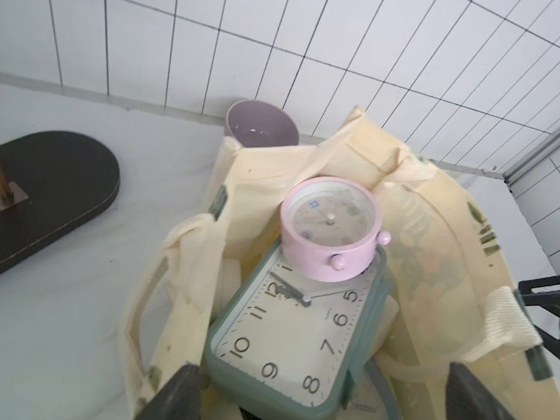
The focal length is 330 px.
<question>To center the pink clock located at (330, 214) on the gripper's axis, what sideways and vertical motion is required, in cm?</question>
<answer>It's 1.2 centimetres right and 5.2 centimetres down.</answer>
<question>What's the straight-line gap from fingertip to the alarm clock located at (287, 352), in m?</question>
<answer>Close to 0.147 metres.</answer>
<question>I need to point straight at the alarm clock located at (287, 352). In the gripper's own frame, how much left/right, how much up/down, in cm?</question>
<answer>Shift 2.0 centimetres left and 11.0 centimetres down.</answer>
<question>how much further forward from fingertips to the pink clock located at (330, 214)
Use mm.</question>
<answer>172 millimetres forward.</answer>
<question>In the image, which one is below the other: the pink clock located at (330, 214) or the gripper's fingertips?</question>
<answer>In the image, the gripper's fingertips are below the pink clock located at (330, 214).</answer>
